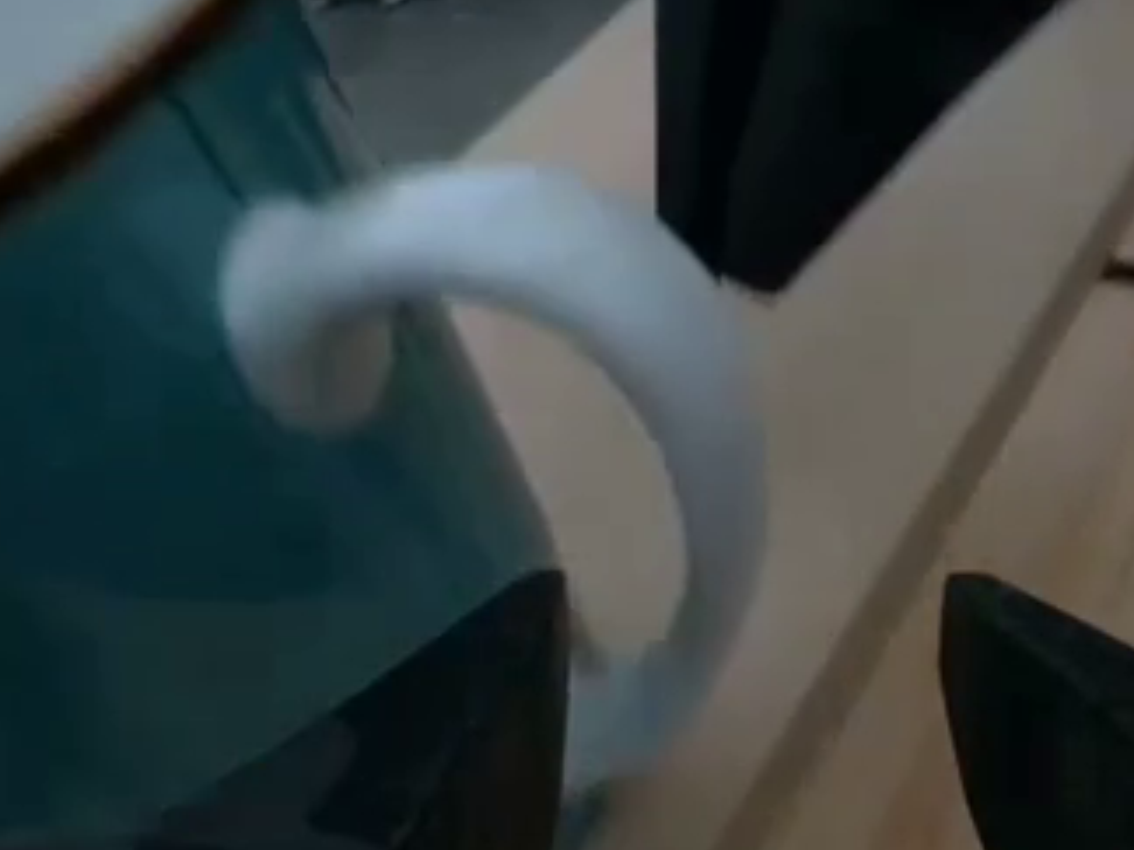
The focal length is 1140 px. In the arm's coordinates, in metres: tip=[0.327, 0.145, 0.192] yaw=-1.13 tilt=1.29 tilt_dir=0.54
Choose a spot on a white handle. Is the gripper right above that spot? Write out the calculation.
White handle: at (498, 236)
Spot straight below the gripper: (777, 636)
Gap right in the picture ≈ -0.011 m
Gap up in the picture ≈ 0.007 m
Picture right, in the arm's axes = (cos(yaw), sin(yaw)) = (cos(-1.13), sin(-1.13)) = (0.427, -0.904)
Picture up, in the arm's axes = (-sin(yaw), cos(yaw)) = (0.904, 0.427)
Move = gap right × picture right + gap up × picture up = -0.011 × (0.427, -0.904) + 0.007 × (0.904, 0.427) = (0.002, 0.013) m
Target = tip + move = (0.327, 0.145) + (0.002, 0.013) = (0.329, 0.158) m
Distance to move = √(0.002² + 0.013²) = 0.013 m
Lined up (within 0.02 m)? 0.013 < 0.02, so yes
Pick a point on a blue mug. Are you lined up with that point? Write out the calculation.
Blue mug: at (40, 484)
Spot straight below the gripper: (777, 636)
Gap right in the picture ≈ -0.051 m
Gap up in the picture ≈ -0.006 m (measured in the arm's xy plane; from this camera angle, the point appears above the landing spot)
Picture right, in the arm's axes = (cos(yaw), sin(yaw)) = (cos(-1.13), sin(-1.13)) = (0.427, -0.904)
Picture up, in the arm's axes = (-sin(yaw), cos(yaw)) = (0.904, 0.427)
Move = gap right × picture right + gap up × picture up = -0.051 × (0.427, -0.904) + (-0.006) × (0.904, 0.427) = (-0.027, 0.044) m
Target = tip + move = (0.327, 0.145) + (-0.027, 0.044) = (0.300, 0.189) m
Distance to move = √((-0.027)² + 0.044²) = 0.052 m
Lined up (within 0.02 m)? 0.052 ≥ 0.02, so no
